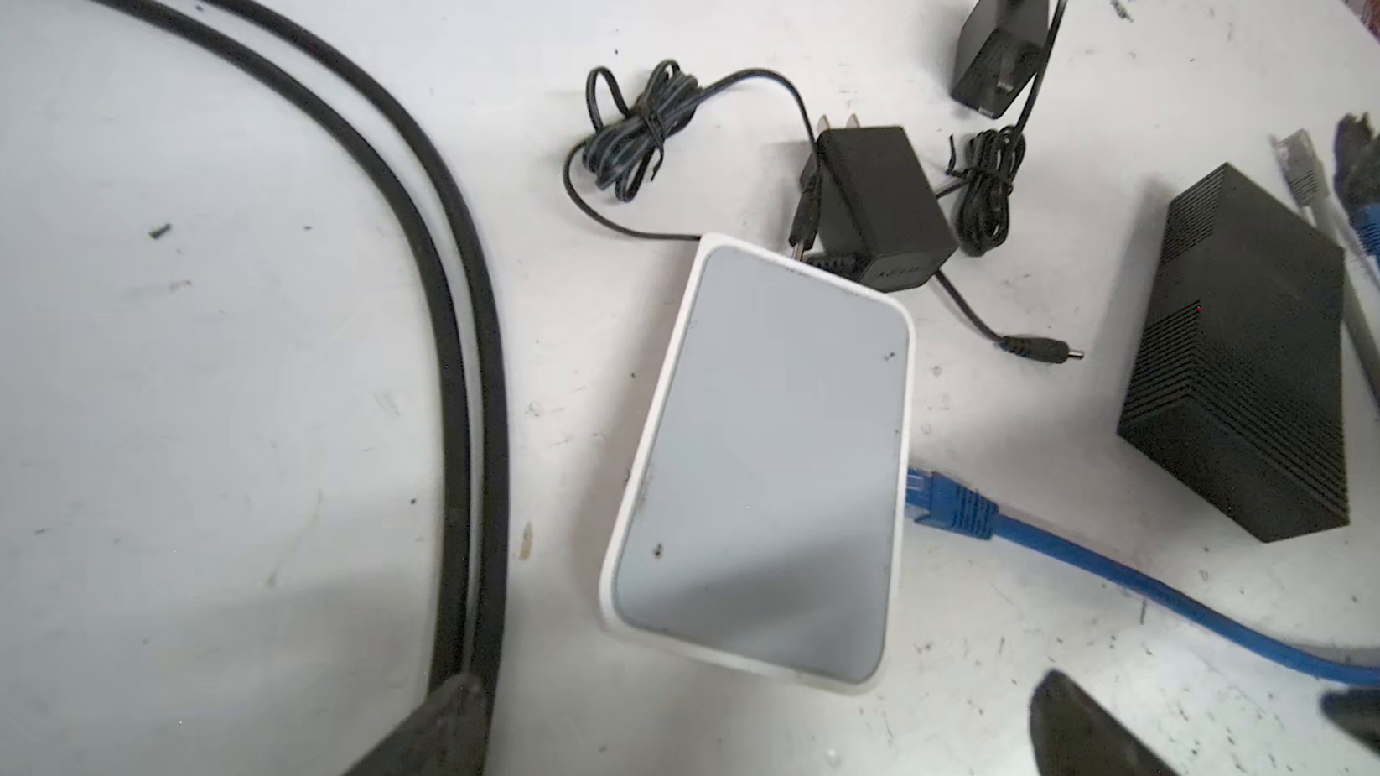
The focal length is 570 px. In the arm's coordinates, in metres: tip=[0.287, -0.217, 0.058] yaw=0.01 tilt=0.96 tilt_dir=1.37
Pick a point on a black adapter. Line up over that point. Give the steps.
Black adapter: at (1001, 53)
Where the gripper would land: (692, 695)
Error right in the picture ~ 0.116 m
Error up in the picture ~ 0.222 m
Picture right, in the arm's axes = (cos(yaw), sin(yaw)) = (cos(0.01), sin(0.01)) = (1.000, 0.010)
Picture up, in the arm's axes = (-sin(yaw), cos(yaw)) = (-0.010, 1.000)
Move = error right * picture right + error up * picture up = 0.116 * (1.000, 0.010) + 0.222 * (-0.010, 1.000) = (0.114, 0.223) m
Target = tip + move = (0.287, -0.217) + (0.114, 0.223) = (0.401, 0.006) m
Distance to move = sqrt(0.114**2 + 0.223**2) = 0.250 m
Lined up already (within 0.02 m)? 0.250 >= 0.02, so no
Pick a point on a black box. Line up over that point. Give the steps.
Black box: at (1230, 413)
Where the gripper would land: (692, 695)
Error right in the picture ~ 0.173 m
Error up in the picture ~ 0.075 m
Picture right, in the arm's axes = (cos(yaw), sin(yaw)) = (cos(0.01), sin(0.01)) = (1.000, 0.010)
Picture up, in the arm's axes = (-sin(yaw), cos(yaw)) = (-0.010, 1.000)
Move = error right * picture right + error up * picture up = 0.173 * (1.000, 0.010) + 0.075 * (-0.010, 1.000) = (0.172, 0.077) m
Target = tip + move = (0.287, -0.217) + (0.172, 0.077) = (0.459, -0.140) m
Distance to move = sqrt(0.172**2 + 0.077**2) = 0.188 m
Lined up already (within 0.02 m)? 0.188 >= 0.02, so no
